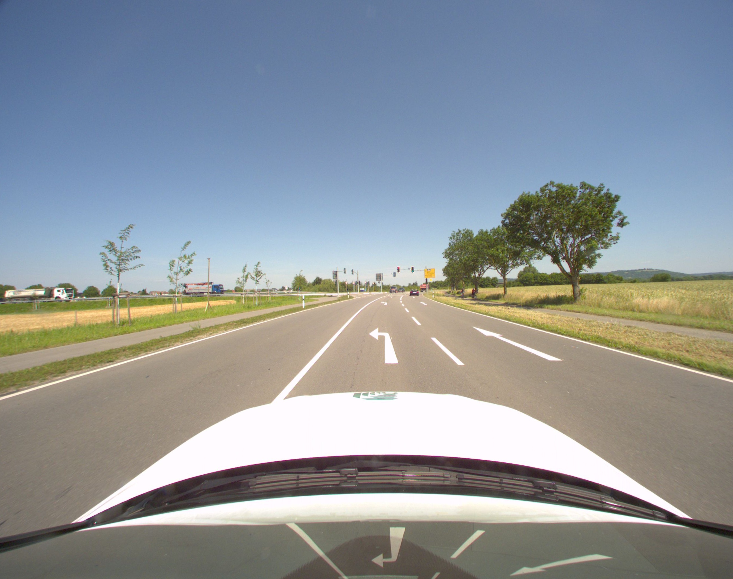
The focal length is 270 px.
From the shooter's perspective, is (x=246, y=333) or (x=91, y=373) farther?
(x=246, y=333)

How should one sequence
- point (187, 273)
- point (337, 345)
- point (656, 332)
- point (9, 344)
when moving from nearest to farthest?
point (337, 345), point (656, 332), point (9, 344), point (187, 273)

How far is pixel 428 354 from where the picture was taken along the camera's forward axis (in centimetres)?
624

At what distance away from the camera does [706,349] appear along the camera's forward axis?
20.8ft

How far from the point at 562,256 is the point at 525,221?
414 centimetres

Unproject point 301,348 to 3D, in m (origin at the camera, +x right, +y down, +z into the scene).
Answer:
(-1.82, 1.54, 7.08)

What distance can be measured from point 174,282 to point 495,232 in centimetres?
3482

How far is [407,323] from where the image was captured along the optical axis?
11652 mm

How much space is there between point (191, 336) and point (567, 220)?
74.3 ft

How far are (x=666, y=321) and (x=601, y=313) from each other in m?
3.81

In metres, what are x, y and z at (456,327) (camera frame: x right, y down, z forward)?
(3.21, 1.48, 10.35)

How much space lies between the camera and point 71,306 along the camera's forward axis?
203ft

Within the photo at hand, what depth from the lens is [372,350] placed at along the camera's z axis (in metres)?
6.91

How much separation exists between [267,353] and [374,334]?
12.6 feet

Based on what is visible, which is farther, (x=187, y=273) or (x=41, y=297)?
(x=41, y=297)

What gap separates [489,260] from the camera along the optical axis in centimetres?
3631

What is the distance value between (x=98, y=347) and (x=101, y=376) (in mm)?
6012

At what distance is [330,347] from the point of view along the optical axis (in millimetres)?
7078

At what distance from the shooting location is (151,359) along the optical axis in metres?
6.07

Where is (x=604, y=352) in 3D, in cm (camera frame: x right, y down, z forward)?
(533, 147, 628)

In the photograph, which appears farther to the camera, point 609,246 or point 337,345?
point 609,246

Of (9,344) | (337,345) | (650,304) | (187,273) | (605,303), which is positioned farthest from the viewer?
(187,273)

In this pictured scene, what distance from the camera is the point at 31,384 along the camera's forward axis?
15.1ft
